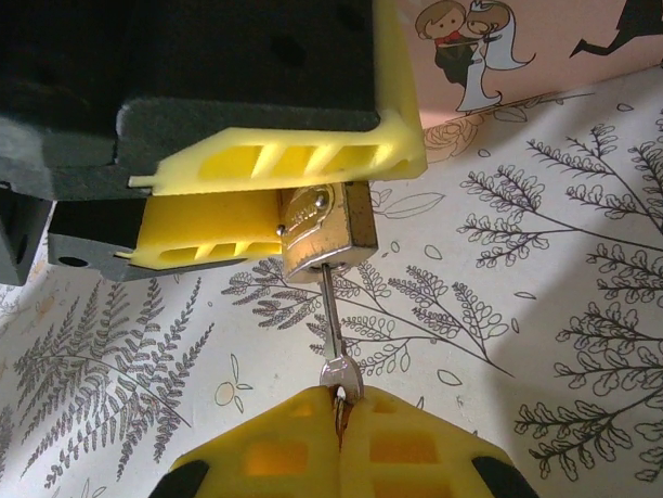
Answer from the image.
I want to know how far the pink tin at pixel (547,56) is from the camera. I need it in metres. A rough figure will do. 0.12m
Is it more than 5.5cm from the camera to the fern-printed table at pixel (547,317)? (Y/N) Y
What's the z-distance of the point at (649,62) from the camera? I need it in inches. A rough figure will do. 5in
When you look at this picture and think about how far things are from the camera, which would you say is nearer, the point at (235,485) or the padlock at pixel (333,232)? the point at (235,485)
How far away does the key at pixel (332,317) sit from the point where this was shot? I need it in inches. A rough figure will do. 4in
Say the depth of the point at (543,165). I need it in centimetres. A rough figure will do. 12cm
